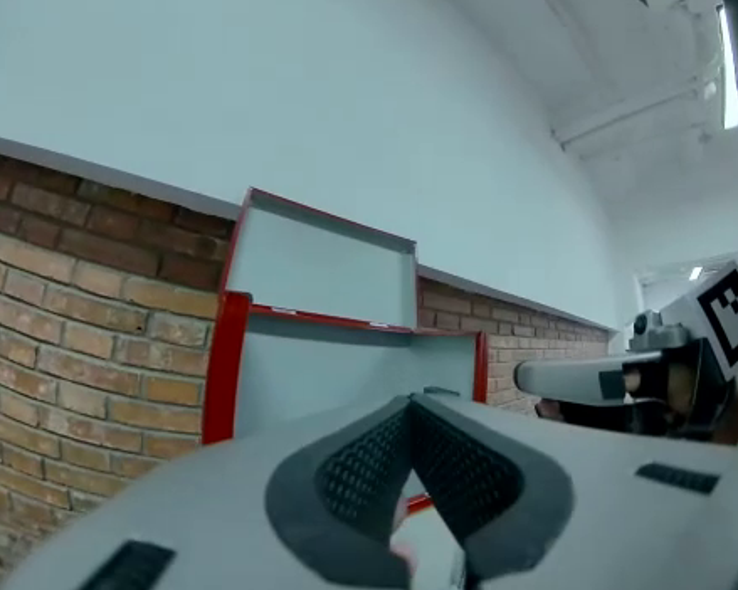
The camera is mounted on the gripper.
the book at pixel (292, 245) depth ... not in frame
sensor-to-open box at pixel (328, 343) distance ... 16.0in
